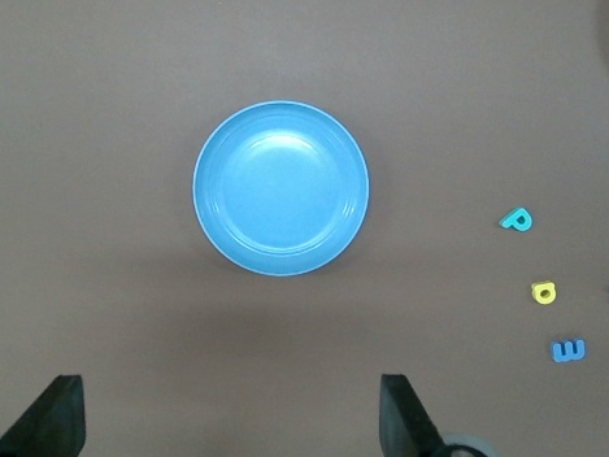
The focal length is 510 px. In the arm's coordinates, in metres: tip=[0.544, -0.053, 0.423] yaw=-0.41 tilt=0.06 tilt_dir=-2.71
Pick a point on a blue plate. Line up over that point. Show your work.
Blue plate: at (281, 187)
Going straight down, the gripper lands at: (271, 201)
Offset right in the picture ≈ 0.012 m
Offset up in the picture ≈ 0.016 m
Picture right, in the arm's axes = (cos(yaw), sin(yaw)) = (cos(-0.41), sin(-0.41)) = (0.917, -0.399)
Picture up, in the arm's axes = (-sin(yaw), cos(yaw)) = (0.399, 0.917)
Move = offset right × picture right + offset up × picture up = 0.012 × (0.917, -0.399) + 0.016 × (0.399, 0.917) = (0.017, 0.010) m
Goal = tip + move = (0.544, -0.053) + (0.017, 0.010) = (0.561, -0.043) m
Distance to move = √(0.017² + 0.010²) = 0.01972 m
Lined up before the move (within 0.02 m)? 0.01972 < 0.02, so yes
